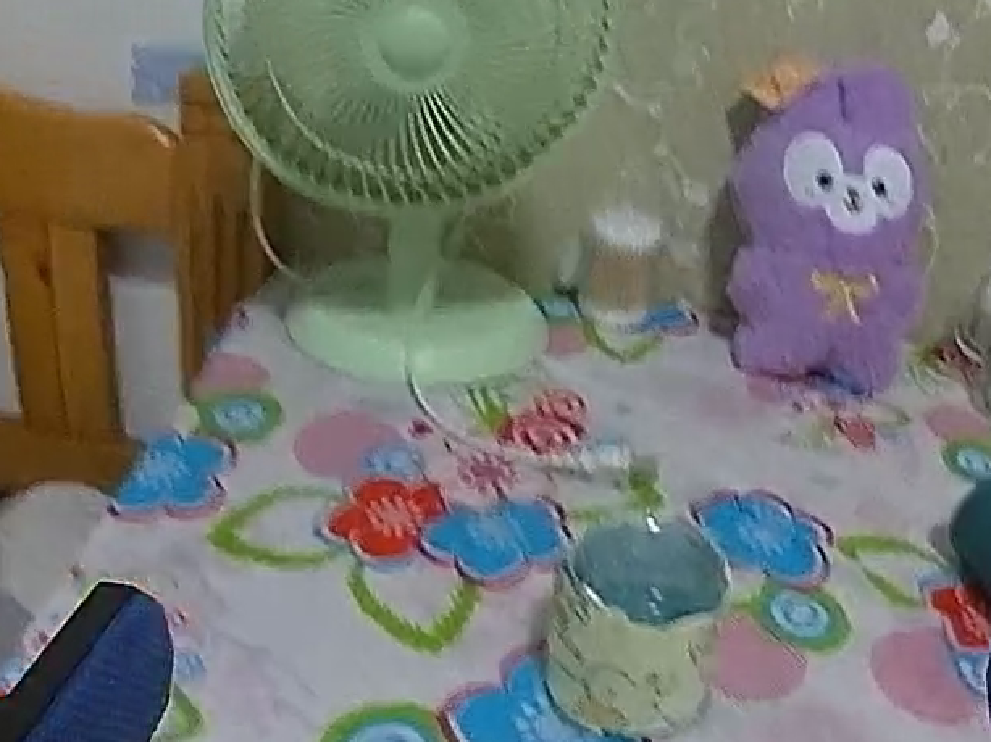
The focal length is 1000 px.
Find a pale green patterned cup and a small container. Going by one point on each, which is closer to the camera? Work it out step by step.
Pale green patterned cup: pixel (638, 628), depth ≈ 32.9 cm
Small container: pixel (623, 255), depth ≈ 68.9 cm
Depths: 32.9 < 68.9
Closer: pale green patterned cup
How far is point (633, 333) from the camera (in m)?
0.70
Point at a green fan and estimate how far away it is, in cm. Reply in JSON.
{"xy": [410, 86], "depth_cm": 47.3}
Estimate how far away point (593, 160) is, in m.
0.71
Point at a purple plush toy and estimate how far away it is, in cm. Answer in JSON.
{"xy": [830, 225], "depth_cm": 63.3}
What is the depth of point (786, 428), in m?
0.60
